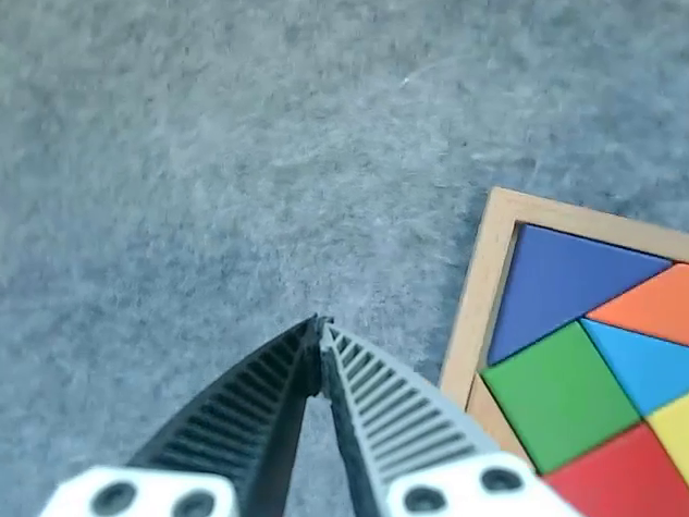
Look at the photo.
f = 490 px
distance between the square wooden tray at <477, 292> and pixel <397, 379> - 73 mm
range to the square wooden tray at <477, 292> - 166 mm
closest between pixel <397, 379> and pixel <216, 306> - pixel <397, 379>
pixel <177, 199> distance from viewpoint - 192 mm
